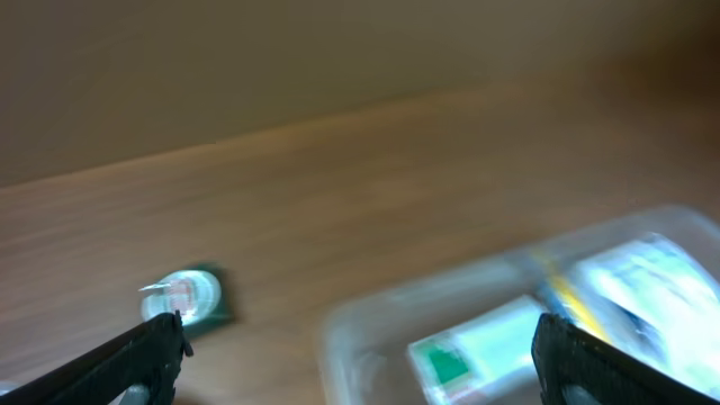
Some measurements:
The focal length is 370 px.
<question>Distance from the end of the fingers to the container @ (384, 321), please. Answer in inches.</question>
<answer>approximately 10.4 inches</answer>
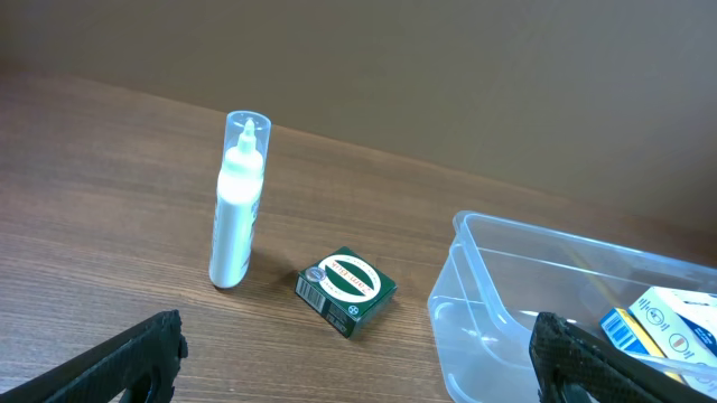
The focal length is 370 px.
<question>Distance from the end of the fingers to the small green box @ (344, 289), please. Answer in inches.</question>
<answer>approximately 8.1 inches</answer>
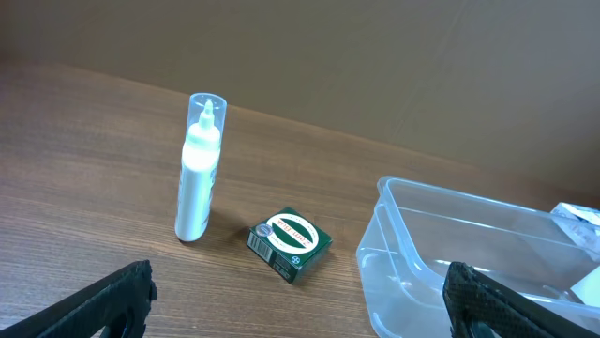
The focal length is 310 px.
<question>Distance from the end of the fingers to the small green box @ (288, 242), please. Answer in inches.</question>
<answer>approximately 8.1 inches</answer>
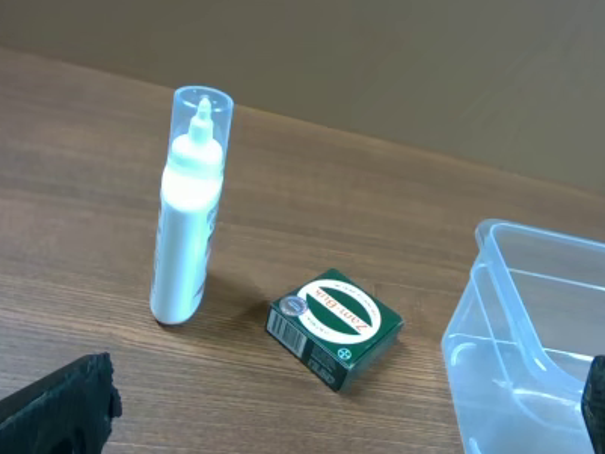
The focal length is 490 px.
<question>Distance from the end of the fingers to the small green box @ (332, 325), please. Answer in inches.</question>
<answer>approximately 8.1 inches</answer>
